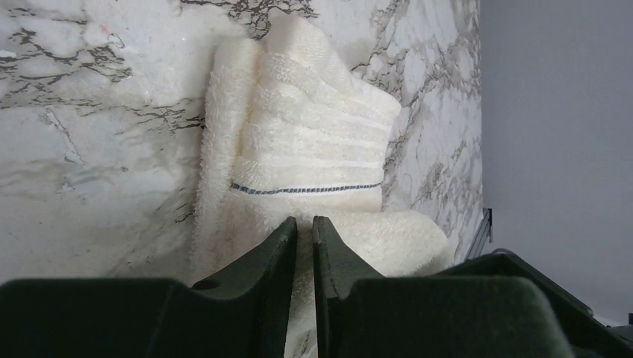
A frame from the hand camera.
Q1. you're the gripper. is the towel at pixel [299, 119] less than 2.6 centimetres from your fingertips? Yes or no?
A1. No.

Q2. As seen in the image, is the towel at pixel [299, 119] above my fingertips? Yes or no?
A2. Yes.

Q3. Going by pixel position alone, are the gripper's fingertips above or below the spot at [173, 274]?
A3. Above.

